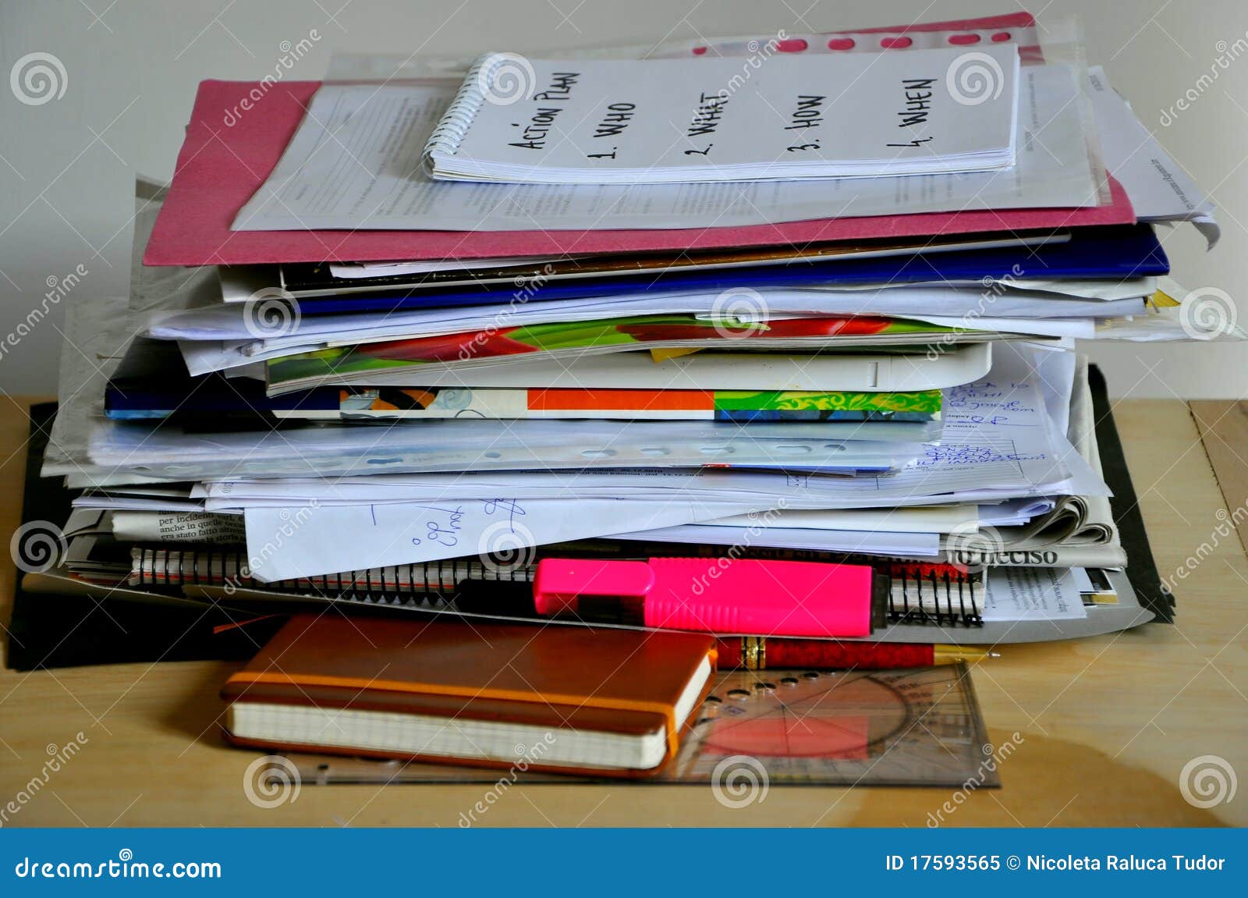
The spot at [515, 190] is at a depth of 61.7 cm.
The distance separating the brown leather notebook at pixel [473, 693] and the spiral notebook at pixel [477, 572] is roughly 6.6 cm.
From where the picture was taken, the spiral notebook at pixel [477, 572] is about 63.6 cm away.
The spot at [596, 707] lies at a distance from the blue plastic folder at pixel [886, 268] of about 16.2 cm.
